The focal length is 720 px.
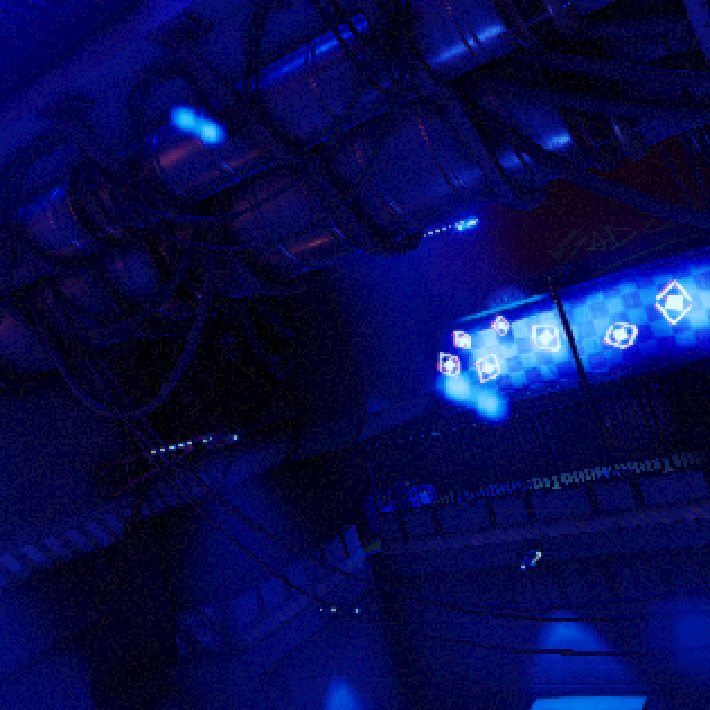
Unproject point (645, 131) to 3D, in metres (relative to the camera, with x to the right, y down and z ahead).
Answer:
(2.53, -1.99, 6.22)

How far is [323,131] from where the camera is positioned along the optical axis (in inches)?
251

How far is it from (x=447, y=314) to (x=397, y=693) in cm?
1199

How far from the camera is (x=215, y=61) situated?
6.42 metres

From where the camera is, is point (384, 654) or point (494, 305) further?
point (494, 305)

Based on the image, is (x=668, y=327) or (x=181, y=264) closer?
(x=181, y=264)

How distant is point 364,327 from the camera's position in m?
22.3

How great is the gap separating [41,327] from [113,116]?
10.9ft

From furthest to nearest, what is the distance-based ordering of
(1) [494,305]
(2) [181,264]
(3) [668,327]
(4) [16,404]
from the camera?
(1) [494,305] > (3) [668,327] > (4) [16,404] > (2) [181,264]

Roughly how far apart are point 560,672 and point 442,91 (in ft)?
52.8

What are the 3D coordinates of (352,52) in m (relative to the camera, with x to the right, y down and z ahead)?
(-0.02, -2.36, 5.29)

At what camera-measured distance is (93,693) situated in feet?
48.2

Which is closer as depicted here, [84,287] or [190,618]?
[84,287]

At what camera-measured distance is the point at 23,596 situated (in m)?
12.1

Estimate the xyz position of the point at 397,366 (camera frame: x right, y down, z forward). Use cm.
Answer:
(132, 16, 2350)

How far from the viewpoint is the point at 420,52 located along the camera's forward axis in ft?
18.3

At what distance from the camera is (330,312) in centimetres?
2112

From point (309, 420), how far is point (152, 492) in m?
5.78

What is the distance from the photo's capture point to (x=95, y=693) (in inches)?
579

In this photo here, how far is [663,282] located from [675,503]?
7.91m

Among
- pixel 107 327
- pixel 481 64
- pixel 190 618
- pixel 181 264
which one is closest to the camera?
pixel 481 64

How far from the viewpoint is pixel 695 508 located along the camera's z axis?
53.7 feet

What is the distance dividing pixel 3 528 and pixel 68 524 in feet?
3.93
